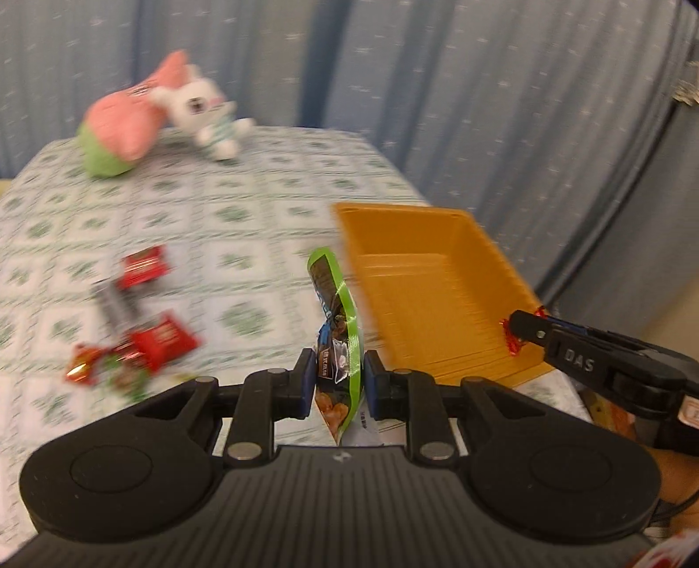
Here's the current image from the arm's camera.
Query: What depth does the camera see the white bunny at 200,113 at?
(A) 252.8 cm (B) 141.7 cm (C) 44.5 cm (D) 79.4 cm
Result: (C) 44.5 cm
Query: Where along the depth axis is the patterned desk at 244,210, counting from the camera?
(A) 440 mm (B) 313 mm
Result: (A) 440 mm
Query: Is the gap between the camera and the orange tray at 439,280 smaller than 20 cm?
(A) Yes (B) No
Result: (B) No
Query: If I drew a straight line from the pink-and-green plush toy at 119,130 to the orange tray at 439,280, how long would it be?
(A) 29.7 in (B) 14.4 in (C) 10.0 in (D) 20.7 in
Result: (D) 20.7 in
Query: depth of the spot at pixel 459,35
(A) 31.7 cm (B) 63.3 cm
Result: (B) 63.3 cm
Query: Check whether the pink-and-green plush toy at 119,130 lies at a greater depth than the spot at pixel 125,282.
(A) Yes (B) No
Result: (A) Yes
